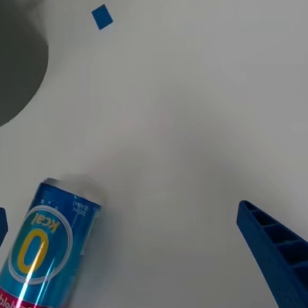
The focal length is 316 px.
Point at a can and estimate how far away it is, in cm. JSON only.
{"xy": [31, 282], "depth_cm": 20.9}
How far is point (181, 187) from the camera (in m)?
0.247
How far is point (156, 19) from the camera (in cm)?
33.8
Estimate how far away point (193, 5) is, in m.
0.326
